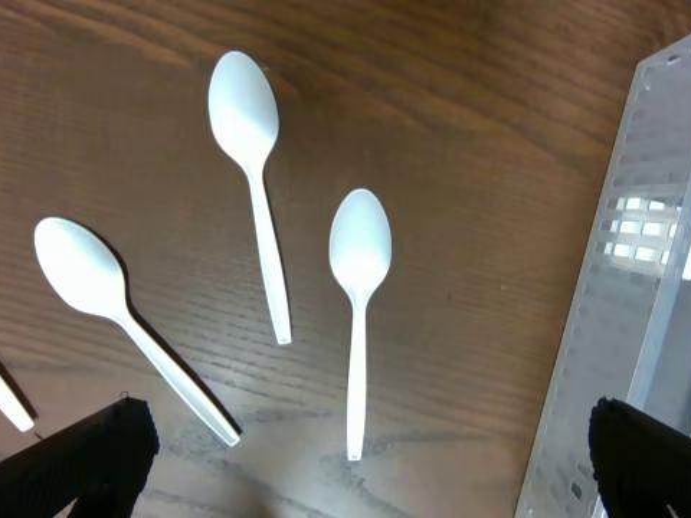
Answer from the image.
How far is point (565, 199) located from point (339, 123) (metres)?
0.15 m
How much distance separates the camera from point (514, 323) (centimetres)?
30 cm
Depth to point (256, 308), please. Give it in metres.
0.28 m
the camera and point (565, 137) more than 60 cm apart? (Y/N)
N
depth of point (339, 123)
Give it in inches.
11 in
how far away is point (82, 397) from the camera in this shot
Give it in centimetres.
28 cm
